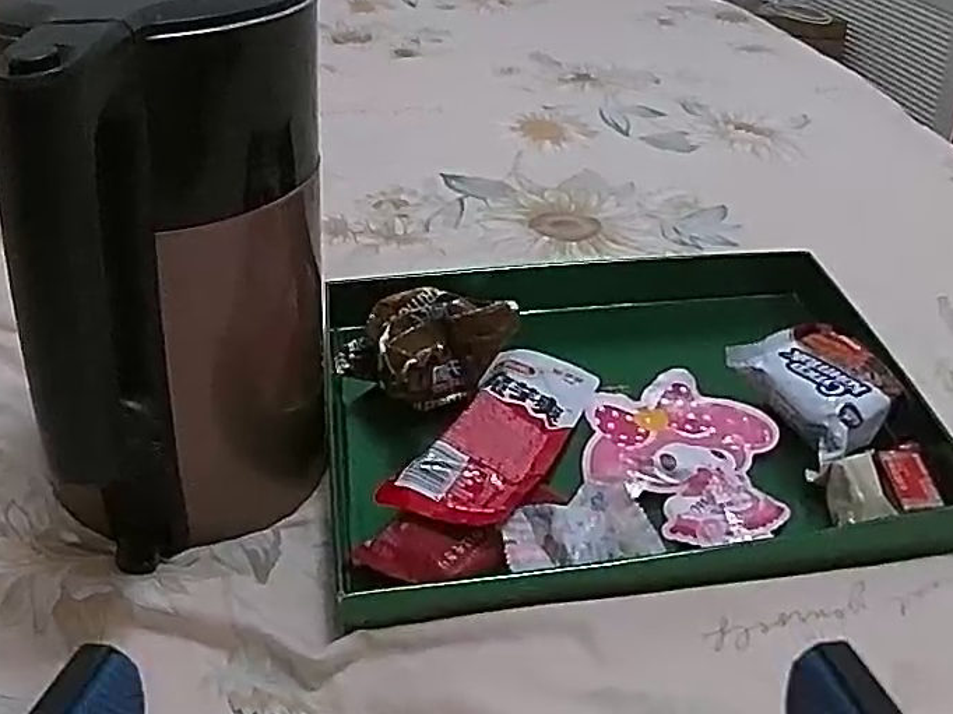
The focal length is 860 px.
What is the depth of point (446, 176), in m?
0.648
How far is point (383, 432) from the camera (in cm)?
42.1
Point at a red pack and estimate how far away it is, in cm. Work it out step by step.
Position in the image: (491, 453)
Opposite edges: (460, 415), (538, 485)
Apparent size = sqrt((538 - 460)**2 + (485 - 415)**2) = 105 px
Actual size ~ 4.9 cm
Distance = focal length * actual size / apparent size = 860 * 4.9 / 105 = 40.1 cm
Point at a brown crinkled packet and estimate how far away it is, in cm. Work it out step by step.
Position in the image: (428, 341)
Opposite edges: (383, 295), (481, 376)
Apparent size = sqrt((481 - 383)**2 + (376 - 295)**2) = 127 px
Actual size ~ 6.2 cm
Distance = focal length * actual size / apparent size = 860 * 6.2 / 127 = 42.0 cm
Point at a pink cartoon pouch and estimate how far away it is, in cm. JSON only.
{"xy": [679, 453], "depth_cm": 39.7}
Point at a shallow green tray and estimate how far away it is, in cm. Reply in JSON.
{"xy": [672, 572], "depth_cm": 33.1}
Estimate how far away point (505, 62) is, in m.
0.923
